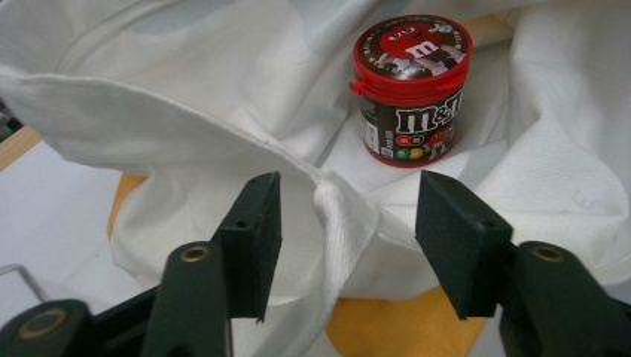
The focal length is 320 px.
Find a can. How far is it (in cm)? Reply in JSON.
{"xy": [412, 49], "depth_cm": 17.2}
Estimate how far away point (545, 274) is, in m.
0.060
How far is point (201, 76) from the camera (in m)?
0.210
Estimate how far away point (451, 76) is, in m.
0.162
